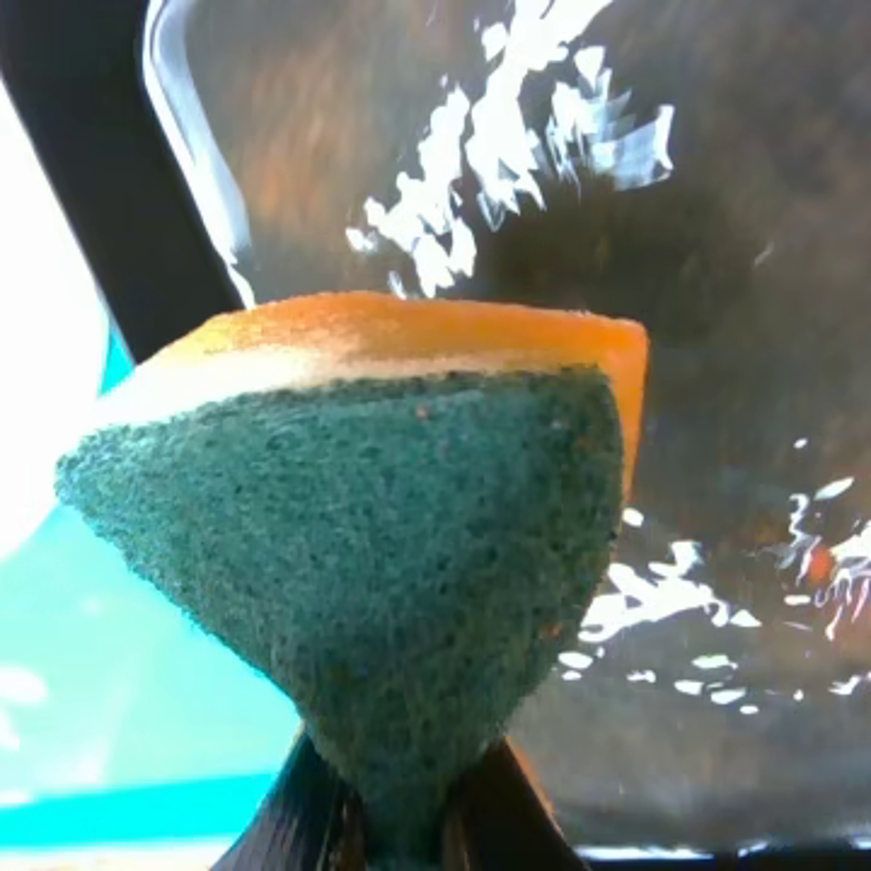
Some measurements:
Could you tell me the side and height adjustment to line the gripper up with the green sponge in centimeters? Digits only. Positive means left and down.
(0.2, -3.7)
